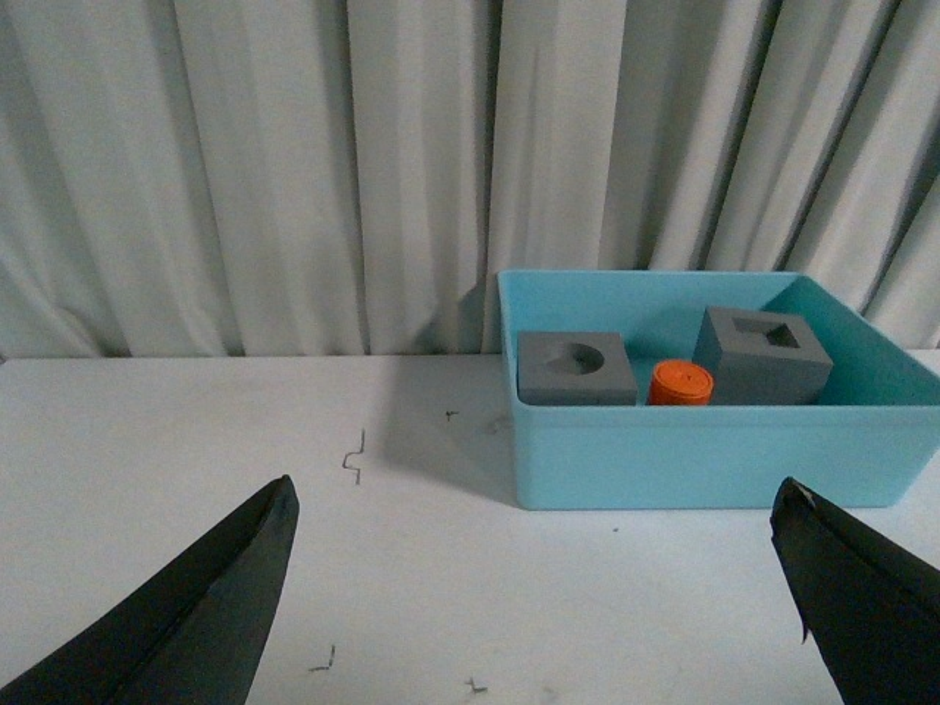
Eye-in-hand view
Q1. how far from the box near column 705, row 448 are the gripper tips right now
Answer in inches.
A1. ~13.7 inches

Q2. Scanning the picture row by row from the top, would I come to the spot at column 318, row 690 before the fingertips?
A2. No

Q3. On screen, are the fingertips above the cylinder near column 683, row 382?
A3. No

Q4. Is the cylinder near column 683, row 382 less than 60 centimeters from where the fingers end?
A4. Yes

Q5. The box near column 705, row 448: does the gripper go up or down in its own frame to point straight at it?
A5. Down

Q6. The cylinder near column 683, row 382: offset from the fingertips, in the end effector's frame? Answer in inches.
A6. Right: 6.3 inches / down: 7.0 inches / forward: 12.4 inches

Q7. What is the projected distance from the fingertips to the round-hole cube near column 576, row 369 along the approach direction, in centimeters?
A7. ~33.1 centimeters

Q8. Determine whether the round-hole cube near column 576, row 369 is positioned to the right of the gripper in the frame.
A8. Yes

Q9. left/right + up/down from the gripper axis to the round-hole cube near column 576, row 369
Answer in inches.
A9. Right: 3.1 inches / down: 6.9 inches

